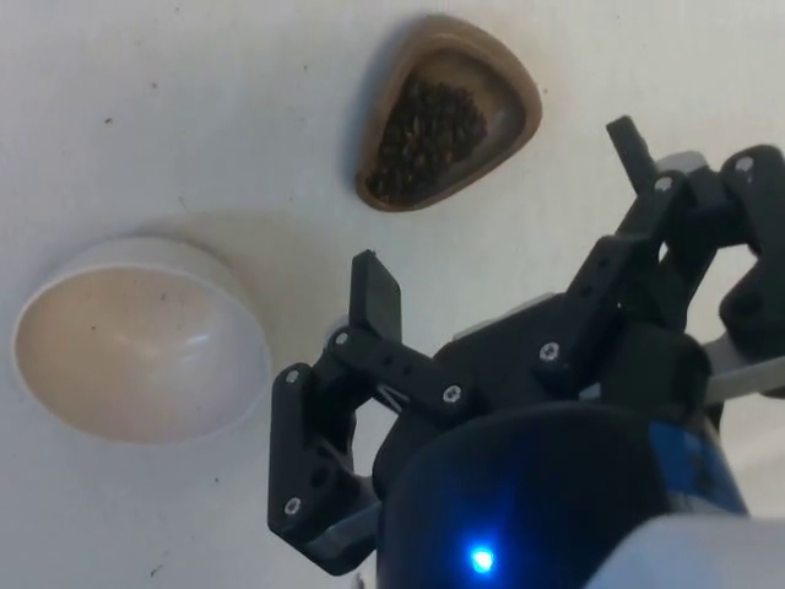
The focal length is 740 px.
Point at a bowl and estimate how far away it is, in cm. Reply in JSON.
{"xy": [140, 346], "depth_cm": 41.3}
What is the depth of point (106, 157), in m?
0.35
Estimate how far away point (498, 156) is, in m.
0.35
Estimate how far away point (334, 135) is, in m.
0.36
